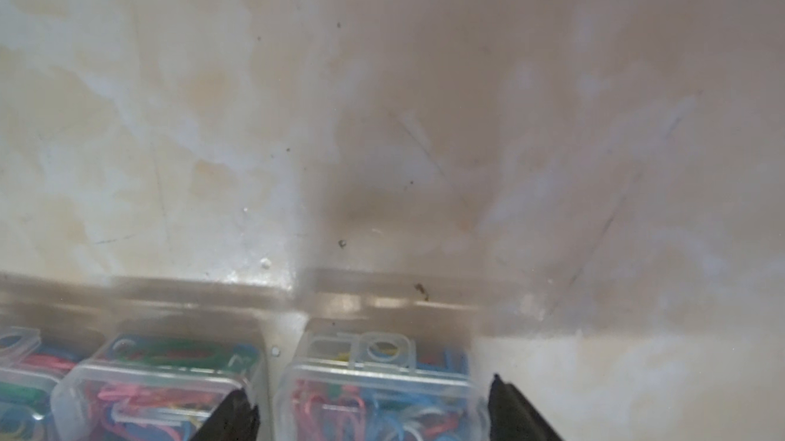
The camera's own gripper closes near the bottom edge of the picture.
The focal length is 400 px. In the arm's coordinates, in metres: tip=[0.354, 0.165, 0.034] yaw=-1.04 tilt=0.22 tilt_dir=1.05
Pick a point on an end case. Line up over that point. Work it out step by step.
End case: pixel (381, 431)
Spot straight below the gripper: (374, 404)
Offset right in the image: about 0.002 m
Offset up in the image: about -0.007 m
Image right, in the arm's axes = (cos(yaw), sin(yaw)) = (cos(-1.04), sin(-1.04)) = (0.506, -0.862)
Image up, in the arm's axes = (-sin(yaw), cos(yaw)) = (0.862, 0.506)
Move = offset right * image right + offset up * image up = 0.002 * (0.506, -0.862) + (-0.007) * (0.862, 0.506) = (-0.005, -0.005) m
Goal = tip + move = (0.354, 0.165) + (-0.005, -0.005) = (0.349, 0.160) m
Length of the move = sqrt((-0.005)^2 + (-0.005)^2) = 0.007 m
Lined up before the move (within 0.02 m)? 0.007 < 0.02, so yes
